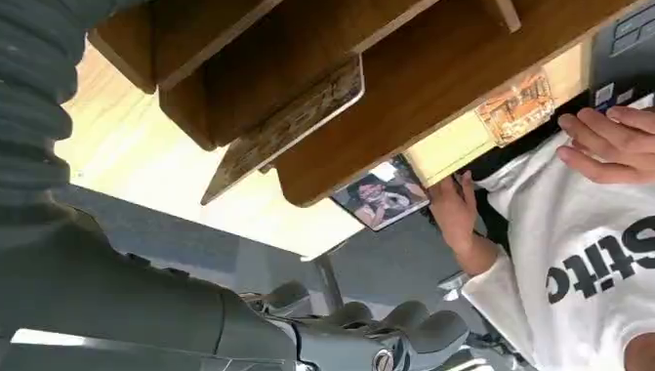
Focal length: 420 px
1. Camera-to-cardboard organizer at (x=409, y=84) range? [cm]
15.3 centimeters, roughly.
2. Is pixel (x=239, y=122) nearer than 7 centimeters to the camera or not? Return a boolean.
false
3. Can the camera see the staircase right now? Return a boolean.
false
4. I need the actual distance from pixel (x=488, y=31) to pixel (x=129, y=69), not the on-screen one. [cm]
Just about 11.9 centimeters.
